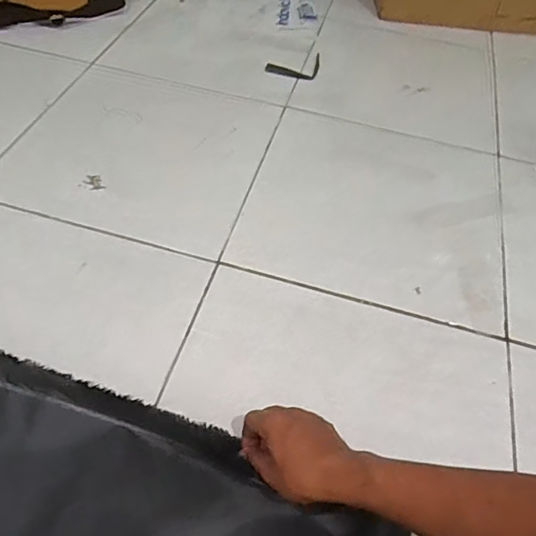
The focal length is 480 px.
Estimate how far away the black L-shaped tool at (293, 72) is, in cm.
100.3
